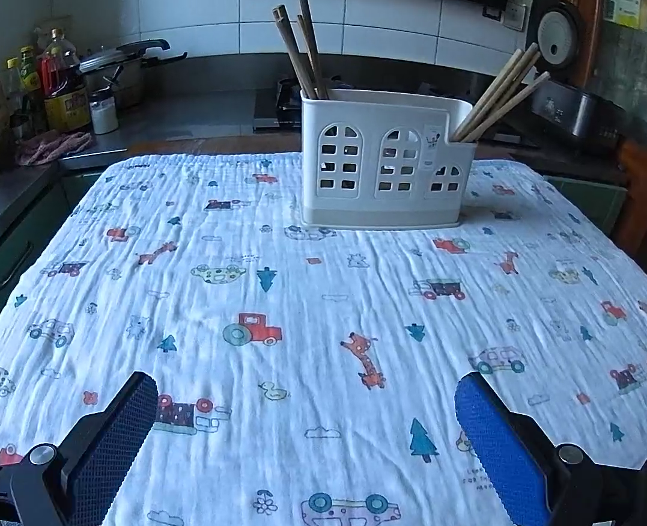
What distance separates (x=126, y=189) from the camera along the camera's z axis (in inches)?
18.68

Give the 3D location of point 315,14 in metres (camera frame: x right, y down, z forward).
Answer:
(-0.018, -0.784, 0.978)

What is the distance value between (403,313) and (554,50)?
4.094 feet

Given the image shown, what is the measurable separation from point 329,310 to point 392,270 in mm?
82

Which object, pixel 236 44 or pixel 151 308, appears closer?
pixel 151 308

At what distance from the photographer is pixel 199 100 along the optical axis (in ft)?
3.136

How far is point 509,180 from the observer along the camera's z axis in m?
0.576

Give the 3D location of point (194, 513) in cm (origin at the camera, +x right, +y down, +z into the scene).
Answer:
(-7.1, 14.2, 16.6)

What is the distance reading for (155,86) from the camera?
101.0 centimetres

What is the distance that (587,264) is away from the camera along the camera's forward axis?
1.270 ft

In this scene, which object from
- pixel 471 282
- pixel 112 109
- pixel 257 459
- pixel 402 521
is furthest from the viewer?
pixel 112 109

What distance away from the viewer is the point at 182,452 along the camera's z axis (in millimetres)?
196

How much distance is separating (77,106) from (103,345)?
0.763 metres

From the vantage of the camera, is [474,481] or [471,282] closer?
[474,481]

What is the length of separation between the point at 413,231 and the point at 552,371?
0.223m

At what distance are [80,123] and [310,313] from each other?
2.715 ft

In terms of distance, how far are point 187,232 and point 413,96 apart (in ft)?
0.981

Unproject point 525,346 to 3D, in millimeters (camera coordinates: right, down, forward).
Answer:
(175, 70, 279)

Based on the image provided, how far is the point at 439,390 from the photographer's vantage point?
247mm

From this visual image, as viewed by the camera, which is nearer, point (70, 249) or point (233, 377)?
point (233, 377)

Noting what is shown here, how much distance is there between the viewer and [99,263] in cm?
33.5

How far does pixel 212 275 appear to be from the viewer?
0.332 meters

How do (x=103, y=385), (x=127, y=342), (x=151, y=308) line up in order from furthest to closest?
(x=151, y=308)
(x=127, y=342)
(x=103, y=385)
